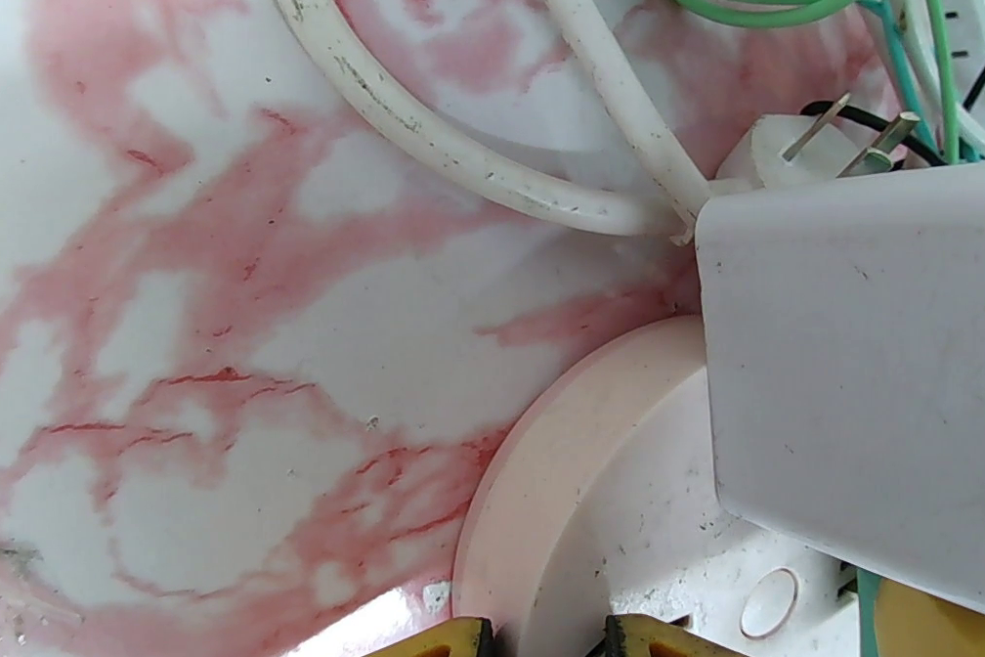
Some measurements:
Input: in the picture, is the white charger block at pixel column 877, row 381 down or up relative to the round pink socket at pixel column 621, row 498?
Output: up
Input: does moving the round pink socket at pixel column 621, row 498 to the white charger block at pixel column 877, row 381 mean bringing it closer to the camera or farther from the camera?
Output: closer
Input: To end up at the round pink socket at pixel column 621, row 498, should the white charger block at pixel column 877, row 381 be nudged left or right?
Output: left
